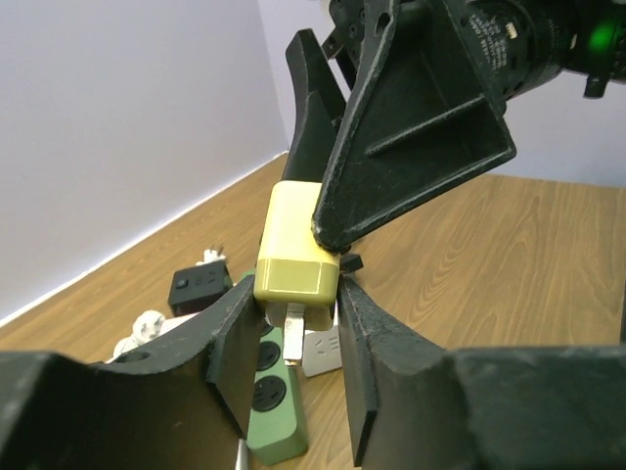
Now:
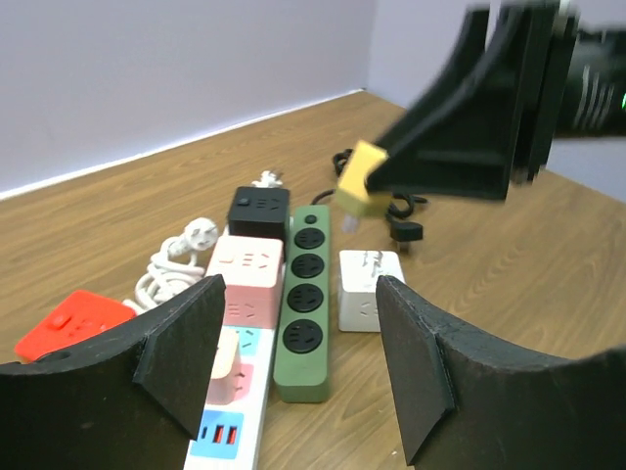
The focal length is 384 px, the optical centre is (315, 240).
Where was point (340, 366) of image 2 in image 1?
[314, 411]
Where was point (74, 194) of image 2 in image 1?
[25, 329]
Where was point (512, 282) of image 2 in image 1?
[456, 279]
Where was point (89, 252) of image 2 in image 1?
hidden
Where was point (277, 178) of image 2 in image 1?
[219, 253]
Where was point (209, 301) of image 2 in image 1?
on the gripper
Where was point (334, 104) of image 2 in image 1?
[261, 172]
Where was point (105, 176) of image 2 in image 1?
[54, 302]
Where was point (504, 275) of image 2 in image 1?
[448, 275]
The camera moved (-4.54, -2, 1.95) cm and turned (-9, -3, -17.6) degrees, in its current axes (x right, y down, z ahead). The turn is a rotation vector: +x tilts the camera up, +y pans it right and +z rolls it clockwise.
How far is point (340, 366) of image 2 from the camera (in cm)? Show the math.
In image 1: (314, 411)
Lens distortion: small
With the camera's turn undone = (314, 411) rotated by (9, 3, 17.6) degrees = (293, 339)
Shift in x = 293 - 340 = -47 px
Pixels from centre = 293 - 315 = -22 px
Depth = (focal length × move right - pixels from centre × move ahead) / shift = (384 × (-4.54) - (-22) × 1.95) / (-47) = (-1743.36 - (-42.9)) / (-47) = -1700.46 / (-47) = 36.2 cm
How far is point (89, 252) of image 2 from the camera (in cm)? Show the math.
In image 1: hidden, so can't triangulate
Depth ≈ 45.4 cm
